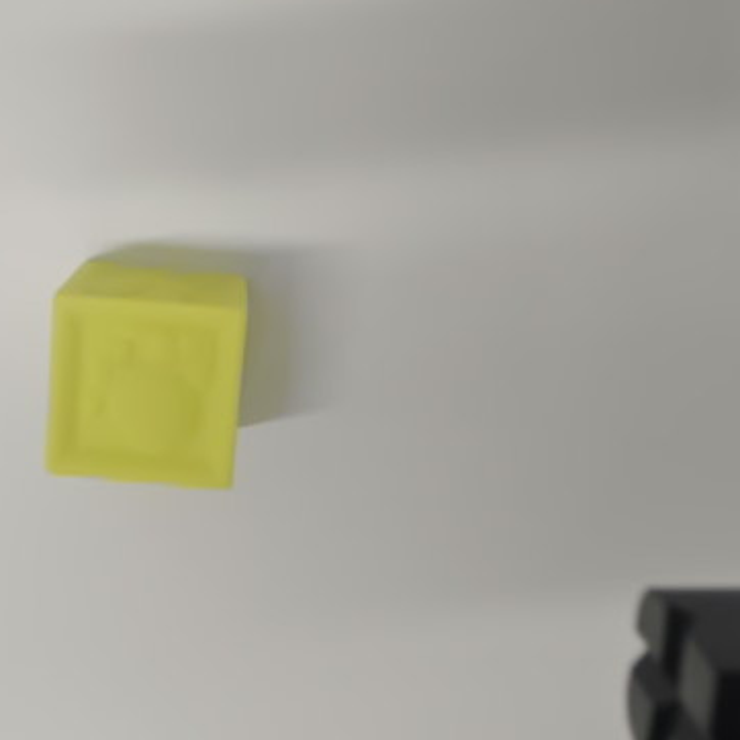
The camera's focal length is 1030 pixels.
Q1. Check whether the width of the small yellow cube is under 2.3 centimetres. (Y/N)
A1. N

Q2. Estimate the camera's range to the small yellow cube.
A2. Approximately 29.3 centimetres.

